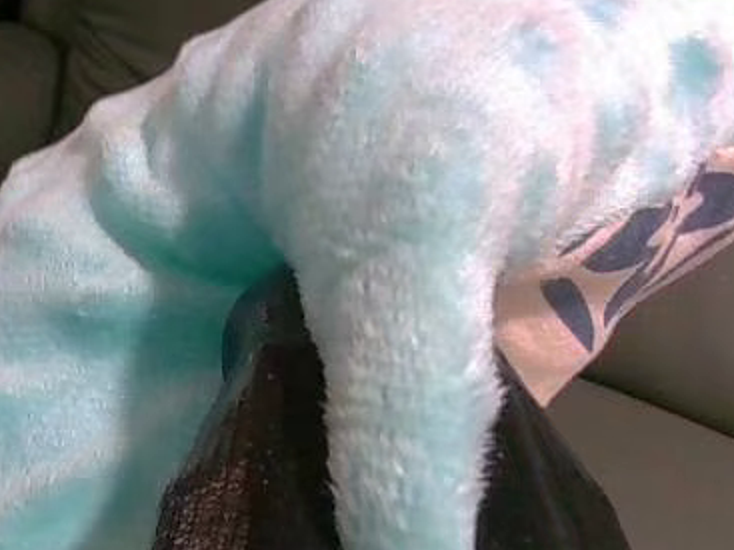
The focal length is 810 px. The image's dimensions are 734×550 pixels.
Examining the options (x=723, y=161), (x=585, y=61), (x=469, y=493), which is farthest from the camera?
(x=723, y=161)

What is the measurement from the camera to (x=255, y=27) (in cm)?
11.4

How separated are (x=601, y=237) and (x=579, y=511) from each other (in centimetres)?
5.2

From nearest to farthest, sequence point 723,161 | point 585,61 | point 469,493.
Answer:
point 469,493 < point 585,61 < point 723,161

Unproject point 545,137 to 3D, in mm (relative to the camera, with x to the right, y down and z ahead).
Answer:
(17, -14, 81)

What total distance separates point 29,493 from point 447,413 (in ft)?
0.19

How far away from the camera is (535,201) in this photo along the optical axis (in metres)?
0.08

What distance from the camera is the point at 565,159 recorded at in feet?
0.28

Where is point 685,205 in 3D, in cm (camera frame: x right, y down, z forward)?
(4.7, -1.1, 12.7)

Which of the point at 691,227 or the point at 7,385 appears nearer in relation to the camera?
the point at 7,385

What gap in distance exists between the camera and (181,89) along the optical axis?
0.12m

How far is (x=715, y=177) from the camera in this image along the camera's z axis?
5.06 inches

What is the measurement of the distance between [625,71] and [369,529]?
0.07 meters

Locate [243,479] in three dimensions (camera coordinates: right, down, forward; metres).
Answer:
(-0.010, 0.016, 0.062)

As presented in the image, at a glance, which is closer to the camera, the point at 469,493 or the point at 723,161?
the point at 469,493

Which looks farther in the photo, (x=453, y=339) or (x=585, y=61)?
(x=585, y=61)

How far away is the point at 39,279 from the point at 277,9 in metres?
0.05

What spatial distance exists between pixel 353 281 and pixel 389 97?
2.0 cm

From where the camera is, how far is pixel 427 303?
0.07 metres

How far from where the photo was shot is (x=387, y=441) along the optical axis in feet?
0.21

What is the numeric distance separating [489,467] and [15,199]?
9.2 centimetres

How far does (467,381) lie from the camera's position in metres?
0.06

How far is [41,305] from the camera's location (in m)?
0.11
